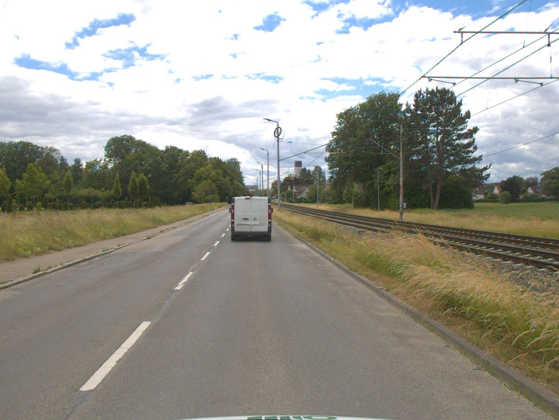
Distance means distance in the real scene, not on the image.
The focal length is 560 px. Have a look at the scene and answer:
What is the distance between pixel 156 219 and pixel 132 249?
73.6 feet

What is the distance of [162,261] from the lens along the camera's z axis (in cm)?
1655

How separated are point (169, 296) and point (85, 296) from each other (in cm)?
158

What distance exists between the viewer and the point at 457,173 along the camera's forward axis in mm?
75612

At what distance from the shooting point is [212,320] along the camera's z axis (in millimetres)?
7898

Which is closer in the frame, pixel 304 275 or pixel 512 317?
pixel 512 317

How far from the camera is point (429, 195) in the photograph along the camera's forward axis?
255 feet

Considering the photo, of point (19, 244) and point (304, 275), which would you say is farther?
point (19, 244)

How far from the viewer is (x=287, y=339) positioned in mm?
6760

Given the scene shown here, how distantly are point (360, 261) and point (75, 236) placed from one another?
12.9 metres

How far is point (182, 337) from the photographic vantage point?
6.72m

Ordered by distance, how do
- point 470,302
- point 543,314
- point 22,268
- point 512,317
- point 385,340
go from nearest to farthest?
1. point 543,314
2. point 512,317
3. point 385,340
4. point 470,302
5. point 22,268

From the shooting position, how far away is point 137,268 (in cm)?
1496

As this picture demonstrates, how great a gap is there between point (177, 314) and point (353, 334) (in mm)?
2618

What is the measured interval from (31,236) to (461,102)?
211ft

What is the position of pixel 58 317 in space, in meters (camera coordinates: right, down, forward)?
(-3.21, 1.49, 8.10)

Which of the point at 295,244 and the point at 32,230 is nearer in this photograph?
the point at 32,230

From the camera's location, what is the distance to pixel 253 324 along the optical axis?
24.8 ft

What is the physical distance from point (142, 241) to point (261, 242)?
573cm

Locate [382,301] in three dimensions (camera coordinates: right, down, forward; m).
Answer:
(1.71, 1.46, 9.49)

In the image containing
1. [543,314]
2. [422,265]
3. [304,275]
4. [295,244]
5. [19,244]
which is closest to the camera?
[543,314]

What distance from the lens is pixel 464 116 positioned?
75.7 meters

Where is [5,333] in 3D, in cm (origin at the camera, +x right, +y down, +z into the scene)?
(-356, 152, 722)
